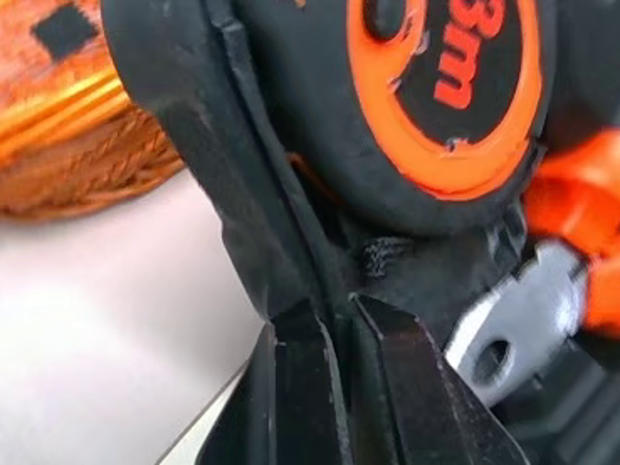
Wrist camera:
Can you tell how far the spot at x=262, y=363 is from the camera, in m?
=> 0.076 metres
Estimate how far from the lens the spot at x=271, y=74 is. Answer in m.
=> 0.079 metres
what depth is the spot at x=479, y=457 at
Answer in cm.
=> 6.3 centimetres
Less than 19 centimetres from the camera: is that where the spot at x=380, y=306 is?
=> Yes
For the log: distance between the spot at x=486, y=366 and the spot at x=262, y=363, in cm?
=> 5.1 centimetres
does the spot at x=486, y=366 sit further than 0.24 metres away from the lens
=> No
